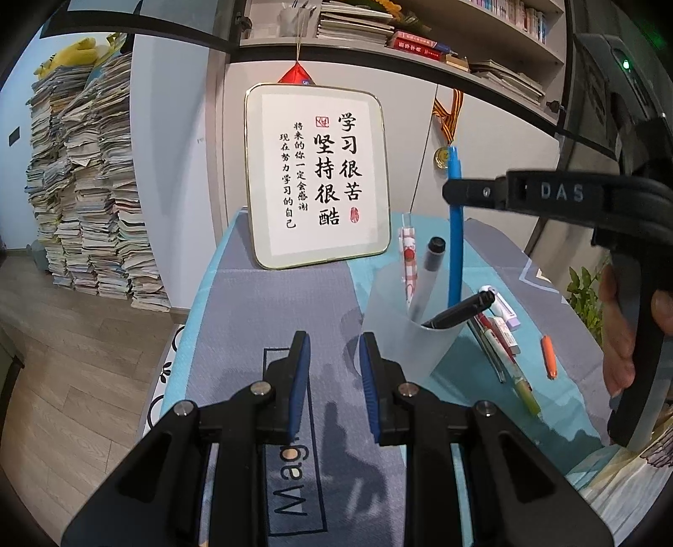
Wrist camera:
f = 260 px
Seen from the camera, of point <496, 281> and point <339, 348> the further one is point <496, 281>.
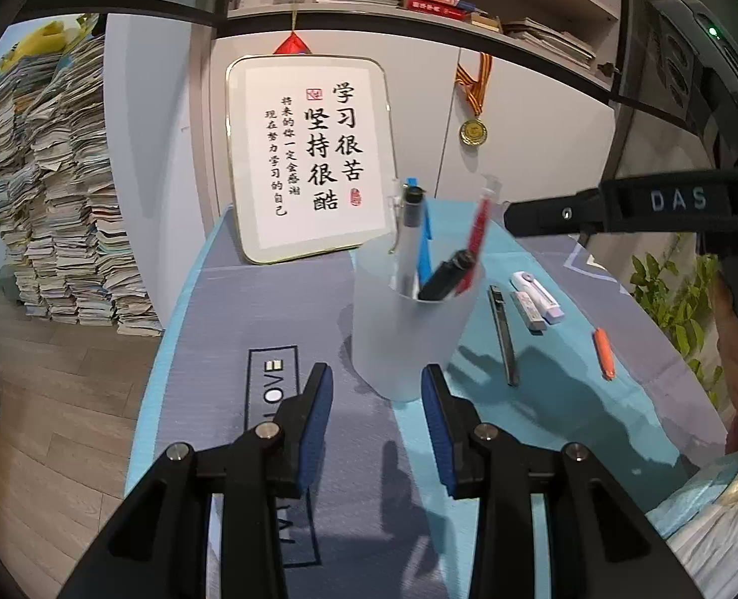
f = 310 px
Seen from the camera, of point <389, 289> and point <315, 387> the further one is point <389, 289>.
